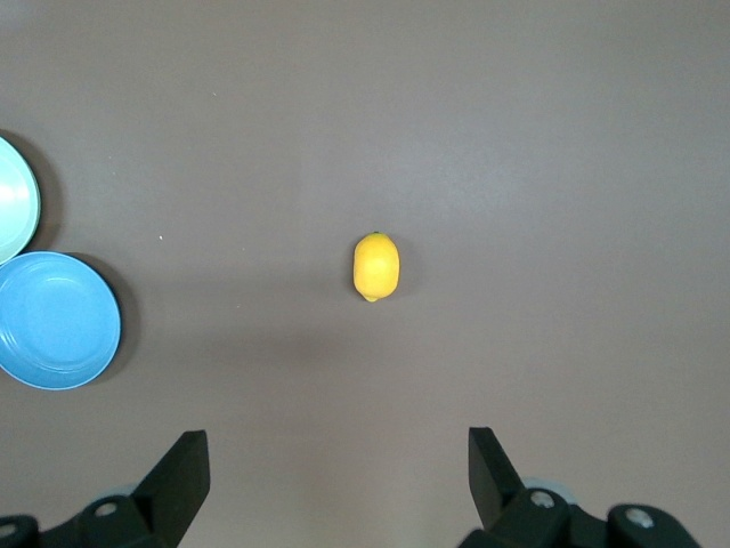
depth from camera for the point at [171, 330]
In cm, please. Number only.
64

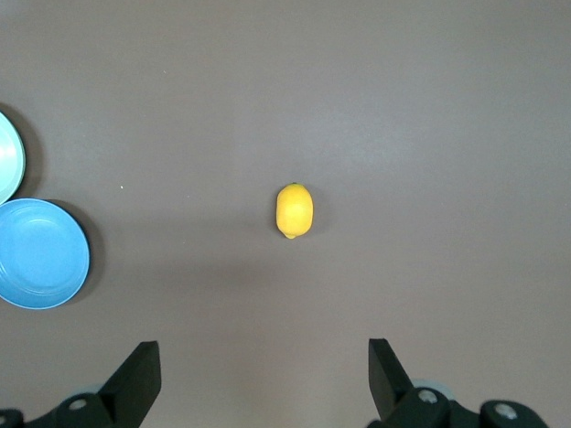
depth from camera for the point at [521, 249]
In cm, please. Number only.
62

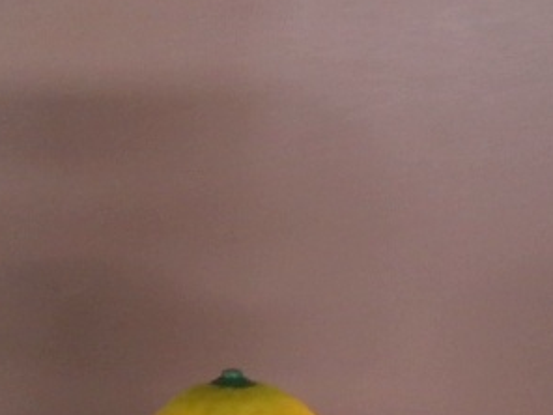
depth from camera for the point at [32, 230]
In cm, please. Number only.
32

